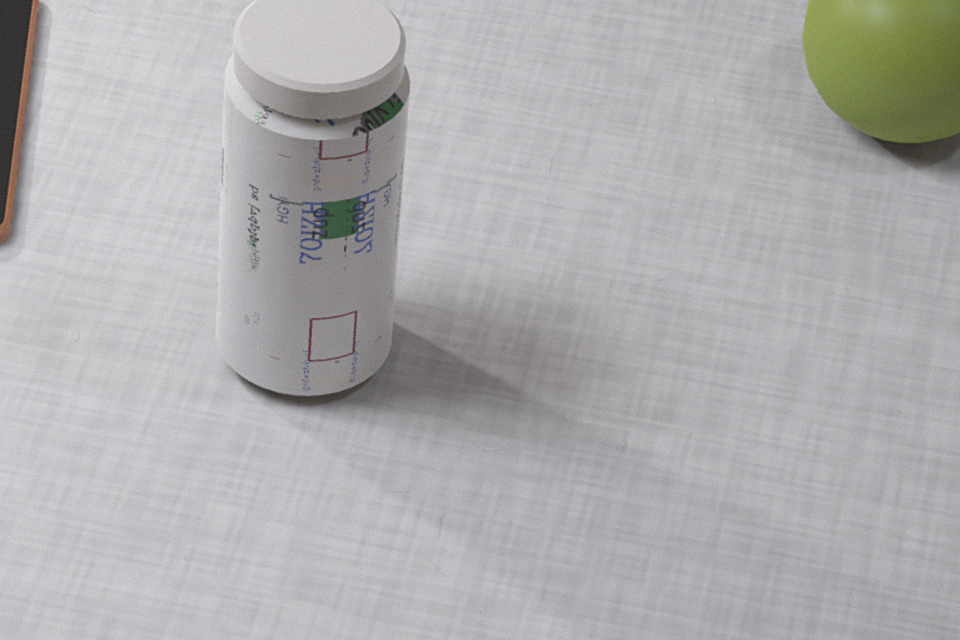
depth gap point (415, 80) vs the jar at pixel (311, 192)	0.20 m.
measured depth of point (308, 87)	1.26 m.
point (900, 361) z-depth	1.40 m.
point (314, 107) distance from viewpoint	1.27 m.
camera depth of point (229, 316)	1.35 m.
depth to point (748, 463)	1.35 m.
